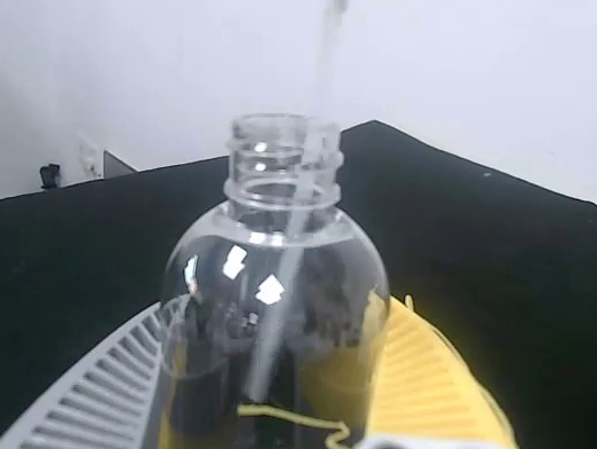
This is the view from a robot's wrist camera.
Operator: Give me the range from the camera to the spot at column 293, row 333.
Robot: 9.1 cm.
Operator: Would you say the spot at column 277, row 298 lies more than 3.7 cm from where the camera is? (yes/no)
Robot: Yes.
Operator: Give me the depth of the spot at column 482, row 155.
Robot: 72.9 cm.
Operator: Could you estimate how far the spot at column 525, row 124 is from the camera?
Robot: 67.9 cm.
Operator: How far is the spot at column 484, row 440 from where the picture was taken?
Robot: 8.2 cm.
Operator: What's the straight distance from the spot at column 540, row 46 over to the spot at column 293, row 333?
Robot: 66.9 cm.
